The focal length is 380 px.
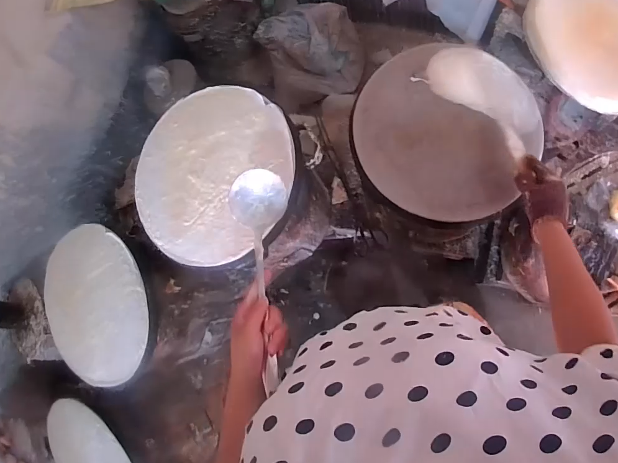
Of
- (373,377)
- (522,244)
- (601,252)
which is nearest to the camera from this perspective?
(373,377)

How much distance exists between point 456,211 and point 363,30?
49.74 inches

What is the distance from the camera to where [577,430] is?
19.2cm

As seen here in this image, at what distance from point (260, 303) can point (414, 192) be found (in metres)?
0.35

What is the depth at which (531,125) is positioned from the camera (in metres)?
0.62

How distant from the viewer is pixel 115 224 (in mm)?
1557

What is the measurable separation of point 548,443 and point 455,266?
125.2 centimetres

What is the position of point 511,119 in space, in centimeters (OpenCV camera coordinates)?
(37.8, -21.0, 62.3)

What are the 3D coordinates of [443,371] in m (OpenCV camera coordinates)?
(0.108, 0.121, 0.292)

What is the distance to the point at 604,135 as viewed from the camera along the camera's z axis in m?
1.25

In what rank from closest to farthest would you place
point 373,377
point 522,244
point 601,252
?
point 373,377
point 601,252
point 522,244

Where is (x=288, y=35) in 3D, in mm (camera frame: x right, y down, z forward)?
(-112, -802, 1430)

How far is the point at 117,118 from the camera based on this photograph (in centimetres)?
140.4

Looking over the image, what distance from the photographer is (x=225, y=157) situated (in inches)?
29.01

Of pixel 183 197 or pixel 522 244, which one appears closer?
pixel 183 197

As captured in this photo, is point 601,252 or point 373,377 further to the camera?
point 601,252

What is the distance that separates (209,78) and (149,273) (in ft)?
4.14

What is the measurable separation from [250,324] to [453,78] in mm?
558

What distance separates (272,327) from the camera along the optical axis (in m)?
0.49

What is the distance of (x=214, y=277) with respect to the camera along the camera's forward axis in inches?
47.06

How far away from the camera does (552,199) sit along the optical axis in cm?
51.3

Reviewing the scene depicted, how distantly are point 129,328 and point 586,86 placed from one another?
1099mm
